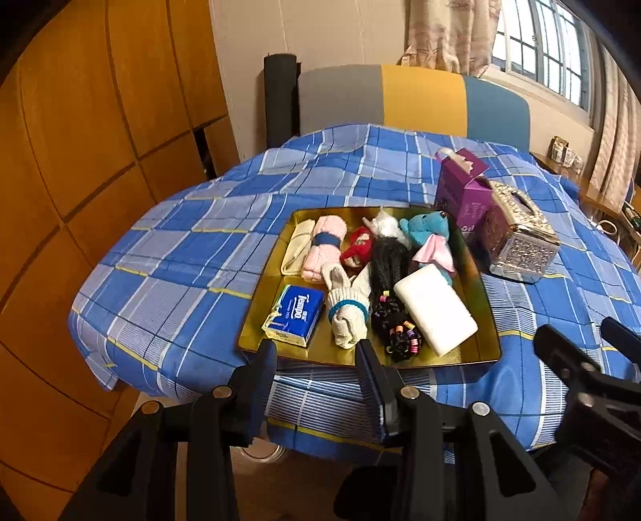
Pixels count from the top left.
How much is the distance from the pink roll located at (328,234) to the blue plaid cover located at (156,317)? About 31.2 cm.
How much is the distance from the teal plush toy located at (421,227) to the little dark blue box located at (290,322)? About 23.1 cm.
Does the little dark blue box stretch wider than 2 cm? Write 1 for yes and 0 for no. 1
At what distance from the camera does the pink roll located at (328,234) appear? About 36.7 cm.
